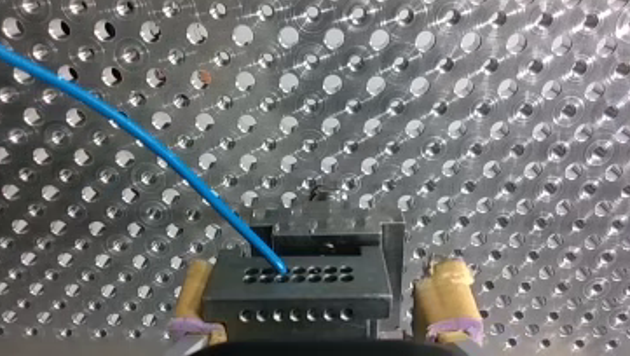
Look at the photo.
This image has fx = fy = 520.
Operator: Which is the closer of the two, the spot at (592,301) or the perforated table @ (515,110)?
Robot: perforated table @ (515,110)
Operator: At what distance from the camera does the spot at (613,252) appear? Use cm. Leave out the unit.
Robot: 28.3
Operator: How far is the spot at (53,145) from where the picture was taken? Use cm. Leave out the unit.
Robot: 26.2
